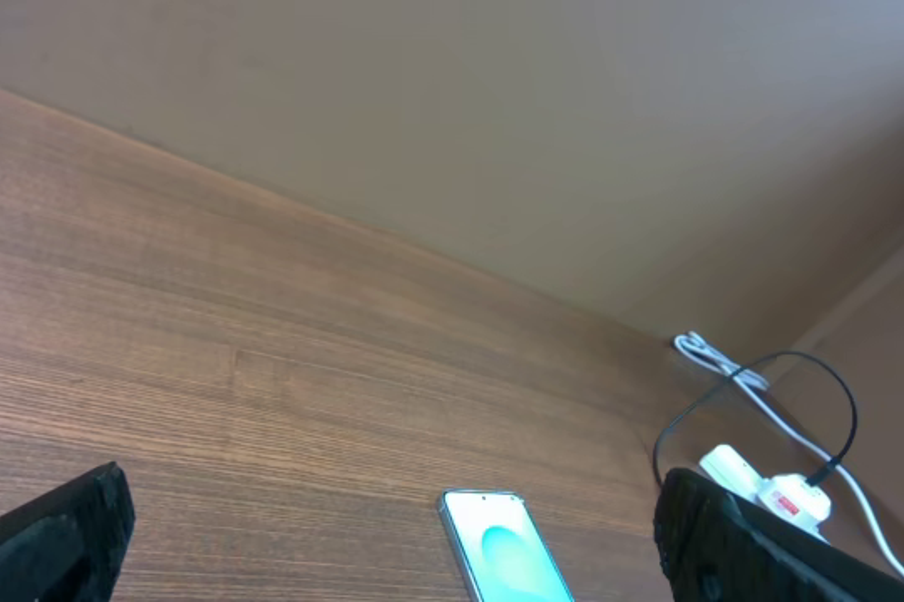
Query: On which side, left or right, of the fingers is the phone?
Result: right
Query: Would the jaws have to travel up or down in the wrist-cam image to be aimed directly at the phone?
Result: down
